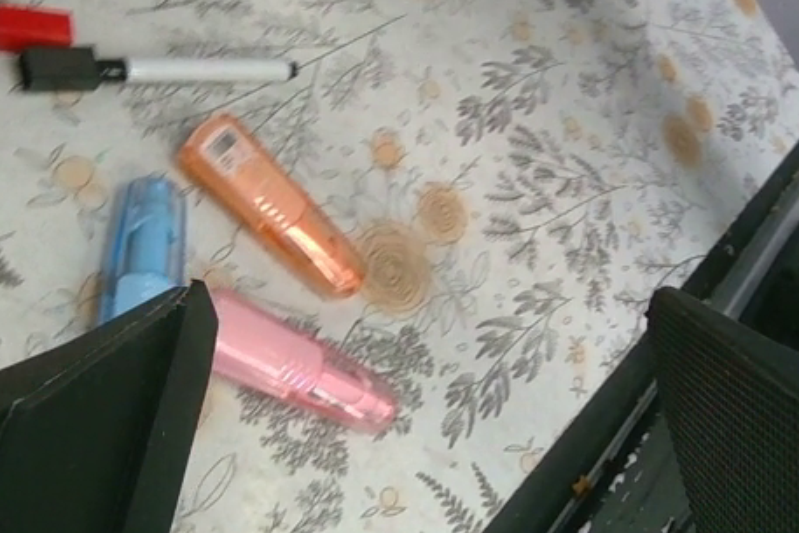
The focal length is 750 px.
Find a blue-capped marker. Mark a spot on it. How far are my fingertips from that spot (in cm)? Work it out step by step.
Where the fingertips would meet: pixel (426, 295), depth ≈ 14.9 cm
Blue-capped marker: pixel (142, 263), depth ≈ 24.3 cm
Ahead = object depth - fingertip depth = 24.3 - 14.9 = 9.4 cm
Right of the fingertips ≈ -9.3 cm
Down from the fingertips ≈ 0.2 cm
Straight-line distance = √(ahead² + right² + down²) = √(9.4² + (-9.3)² + 0.2²) = 13.2 cm
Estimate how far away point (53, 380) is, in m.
0.093
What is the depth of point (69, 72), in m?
0.250
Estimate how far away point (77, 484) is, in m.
0.093
